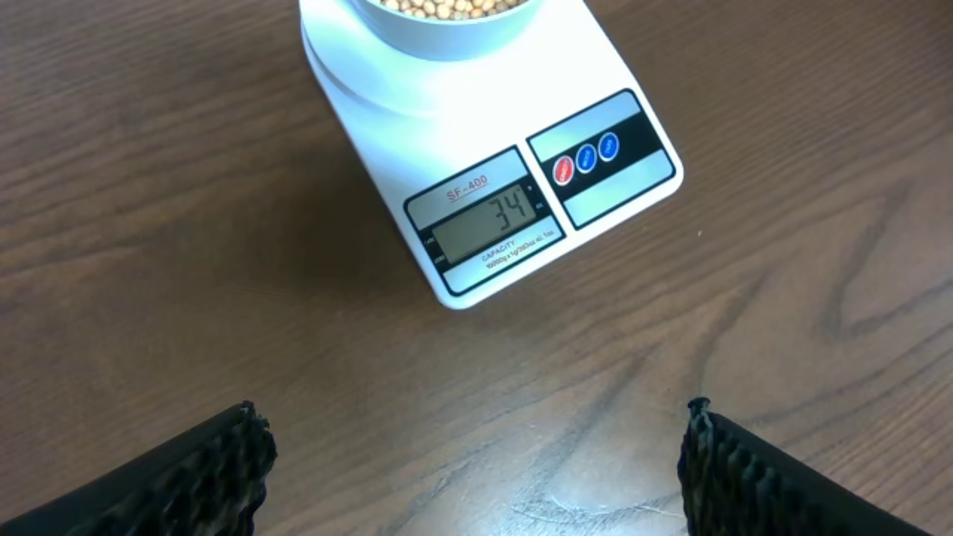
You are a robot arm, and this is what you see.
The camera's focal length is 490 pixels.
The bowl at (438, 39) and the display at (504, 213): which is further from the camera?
the display
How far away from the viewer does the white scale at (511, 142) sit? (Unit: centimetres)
approximately 25.2 centimetres
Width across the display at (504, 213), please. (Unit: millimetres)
approximately 20 millimetres
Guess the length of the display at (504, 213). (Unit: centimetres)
approximately 5.1 centimetres
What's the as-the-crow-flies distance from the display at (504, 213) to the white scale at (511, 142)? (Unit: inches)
approximately 1.5 inches
